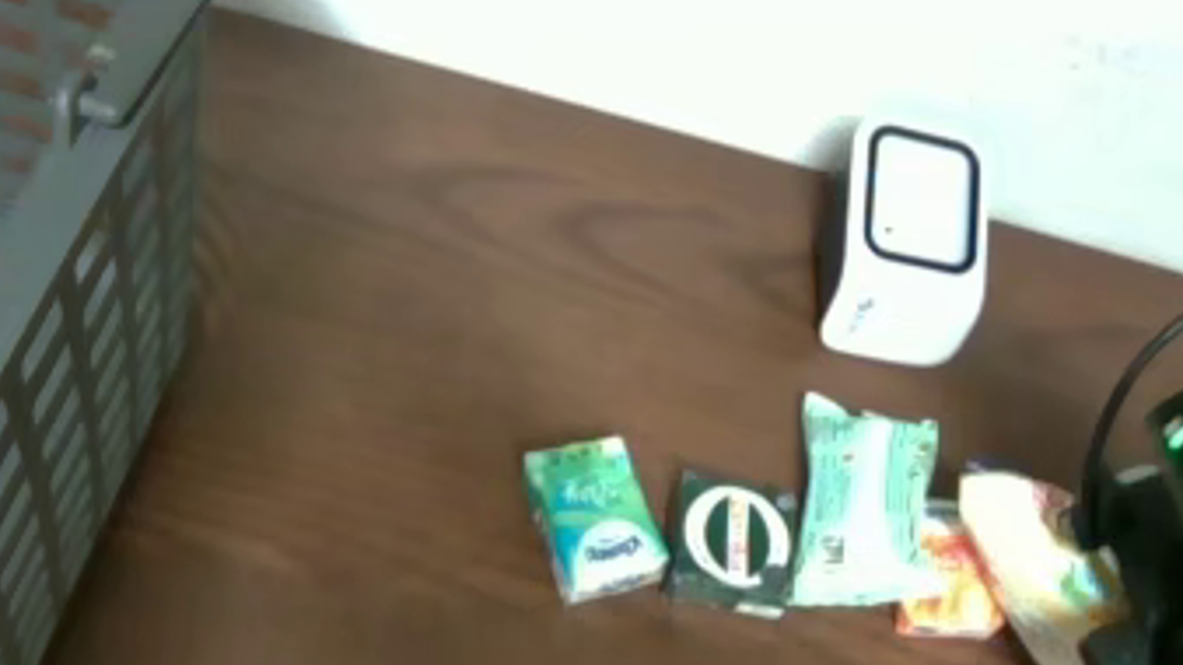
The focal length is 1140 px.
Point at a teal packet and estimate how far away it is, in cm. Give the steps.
Pixel: (582, 491)
Edges: (571, 446), (619, 589)
Span in the image = sqrt((619 - 571)^2 + (589 - 446)^2) = 151 px
Actual span ≈ 7.6 cm
Depth = focal length * actual span / span in the image = 1140 * 7.6 / 151 = 57.4 cm
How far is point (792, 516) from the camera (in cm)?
59.4
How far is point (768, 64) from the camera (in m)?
0.69
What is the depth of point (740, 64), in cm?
69.1
